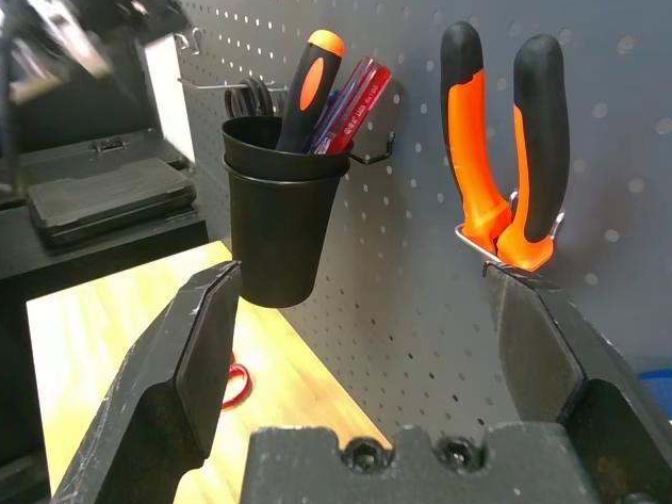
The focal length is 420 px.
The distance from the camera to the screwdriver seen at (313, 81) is two hundred forty-three millimetres.
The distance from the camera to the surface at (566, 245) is two hundred two millimetres.
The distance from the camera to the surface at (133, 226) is nine hundred forty-two millimetres.
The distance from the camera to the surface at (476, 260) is two hundred fifty millimetres.
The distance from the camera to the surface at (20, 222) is nine hundred fifty-one millimetres.
